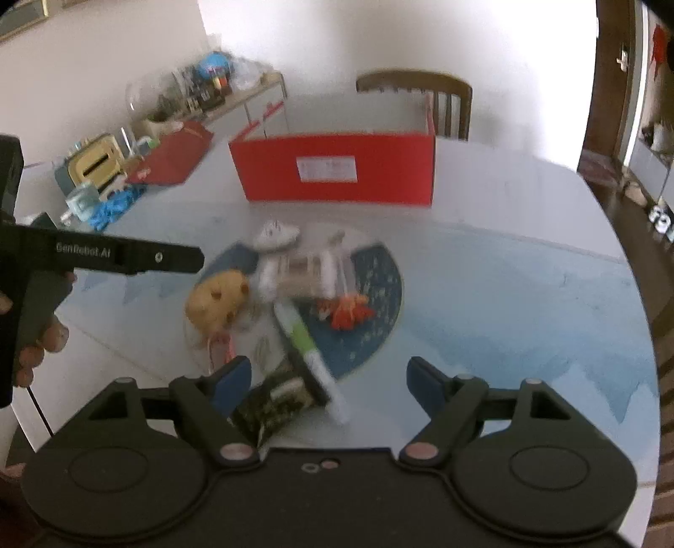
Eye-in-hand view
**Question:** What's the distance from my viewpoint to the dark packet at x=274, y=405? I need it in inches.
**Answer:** The camera is 8.7 inches from the dark packet at x=274, y=405.

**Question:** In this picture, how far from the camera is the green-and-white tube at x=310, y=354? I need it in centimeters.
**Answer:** Maybe 25.9 centimeters.

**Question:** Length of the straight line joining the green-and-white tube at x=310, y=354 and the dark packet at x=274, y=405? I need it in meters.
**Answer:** approx 0.055 meters

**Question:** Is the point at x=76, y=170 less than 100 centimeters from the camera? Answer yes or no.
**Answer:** Yes

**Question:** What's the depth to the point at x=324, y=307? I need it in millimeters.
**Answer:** Depth: 300 millimeters.

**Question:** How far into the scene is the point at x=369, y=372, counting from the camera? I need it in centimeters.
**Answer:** Approximately 25.9 centimeters.

